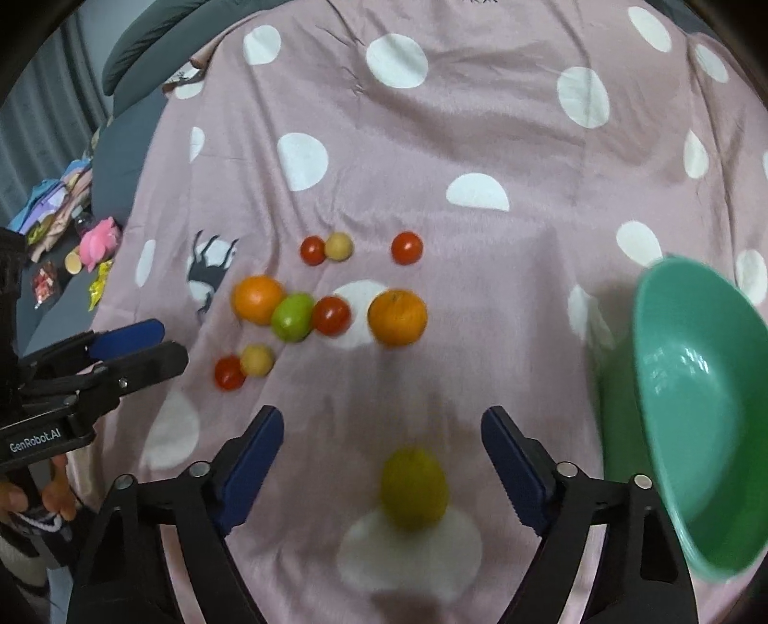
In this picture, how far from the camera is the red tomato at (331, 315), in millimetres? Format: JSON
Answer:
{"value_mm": 205}
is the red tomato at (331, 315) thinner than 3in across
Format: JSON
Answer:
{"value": true}
